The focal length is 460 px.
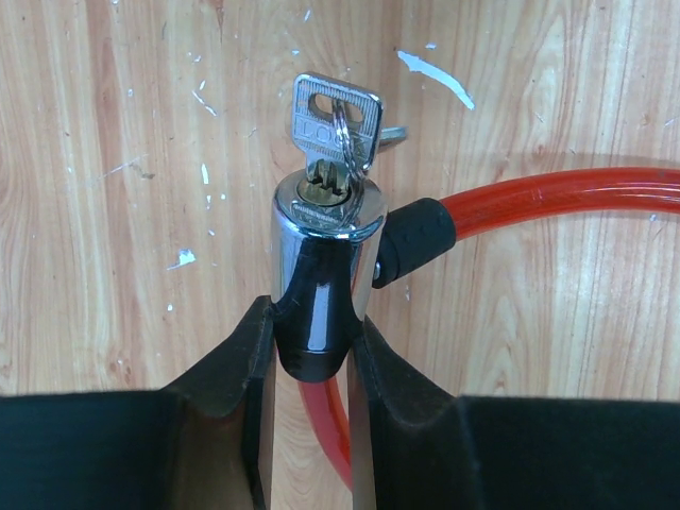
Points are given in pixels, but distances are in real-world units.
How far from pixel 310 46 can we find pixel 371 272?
0.113 m

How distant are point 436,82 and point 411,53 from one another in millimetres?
14

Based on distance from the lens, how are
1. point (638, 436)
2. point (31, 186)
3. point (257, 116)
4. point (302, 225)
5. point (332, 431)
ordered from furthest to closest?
point (31, 186) → point (257, 116) → point (332, 431) → point (302, 225) → point (638, 436)

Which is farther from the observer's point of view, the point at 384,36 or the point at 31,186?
the point at 31,186

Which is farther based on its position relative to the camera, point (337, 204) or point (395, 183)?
point (395, 183)

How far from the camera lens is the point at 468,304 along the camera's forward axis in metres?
0.178

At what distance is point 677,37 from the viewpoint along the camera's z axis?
0.142 meters

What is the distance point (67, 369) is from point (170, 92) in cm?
17.3

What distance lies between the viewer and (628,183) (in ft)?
0.469

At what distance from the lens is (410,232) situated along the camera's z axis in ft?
0.399

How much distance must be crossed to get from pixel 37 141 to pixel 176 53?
10.0 centimetres

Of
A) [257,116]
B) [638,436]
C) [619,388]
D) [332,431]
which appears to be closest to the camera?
[638,436]

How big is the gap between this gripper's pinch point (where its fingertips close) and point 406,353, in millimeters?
57

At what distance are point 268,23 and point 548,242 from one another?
0.447ft

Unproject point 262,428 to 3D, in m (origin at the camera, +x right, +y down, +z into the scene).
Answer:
(-0.017, 0.038, 0.099)

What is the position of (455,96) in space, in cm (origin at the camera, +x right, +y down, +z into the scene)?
(4.1, -5.7, 16.5)

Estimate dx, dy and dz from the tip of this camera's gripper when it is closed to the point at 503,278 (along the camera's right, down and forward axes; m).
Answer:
(0.066, -0.011, 0.023)

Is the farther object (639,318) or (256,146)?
(256,146)

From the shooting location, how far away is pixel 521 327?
0.567 ft

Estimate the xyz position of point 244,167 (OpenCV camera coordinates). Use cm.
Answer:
(-4.1, -3.8, 19.8)

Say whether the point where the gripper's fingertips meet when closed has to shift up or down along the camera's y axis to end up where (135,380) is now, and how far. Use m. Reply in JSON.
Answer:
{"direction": "down", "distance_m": 0.048}

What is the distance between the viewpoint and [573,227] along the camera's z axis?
161mm

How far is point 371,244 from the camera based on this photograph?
3.89 inches

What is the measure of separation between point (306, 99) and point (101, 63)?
17.3 cm

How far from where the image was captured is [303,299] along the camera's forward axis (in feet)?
0.347

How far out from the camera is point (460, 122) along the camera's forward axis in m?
0.166

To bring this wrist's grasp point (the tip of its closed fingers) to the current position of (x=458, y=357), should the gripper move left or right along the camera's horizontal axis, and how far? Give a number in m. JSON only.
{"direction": "right", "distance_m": 0.053}
